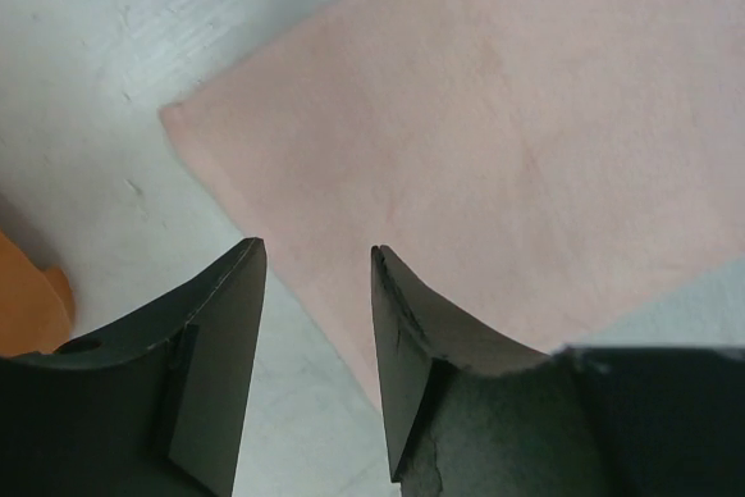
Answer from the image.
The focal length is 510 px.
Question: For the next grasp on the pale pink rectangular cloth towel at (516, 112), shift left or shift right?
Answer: right

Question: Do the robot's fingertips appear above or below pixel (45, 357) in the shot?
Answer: above

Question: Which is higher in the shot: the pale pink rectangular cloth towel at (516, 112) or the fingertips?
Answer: the pale pink rectangular cloth towel at (516, 112)

